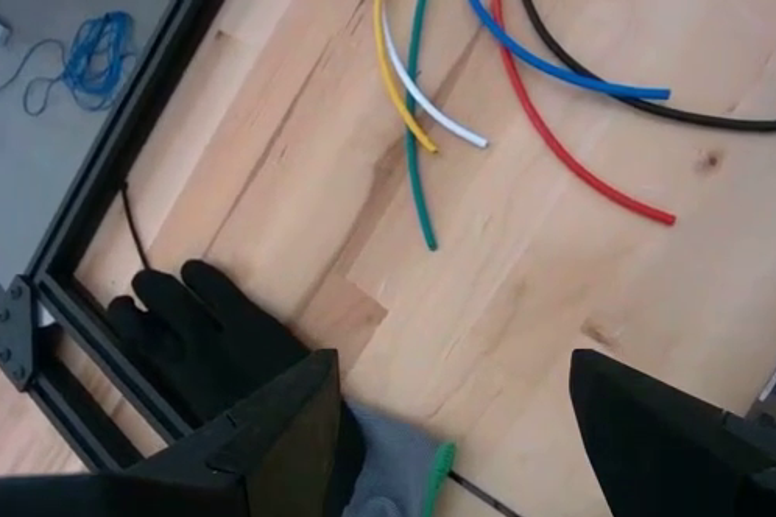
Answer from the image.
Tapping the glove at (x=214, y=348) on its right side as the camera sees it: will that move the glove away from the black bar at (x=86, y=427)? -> no
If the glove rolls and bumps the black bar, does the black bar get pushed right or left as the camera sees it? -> left
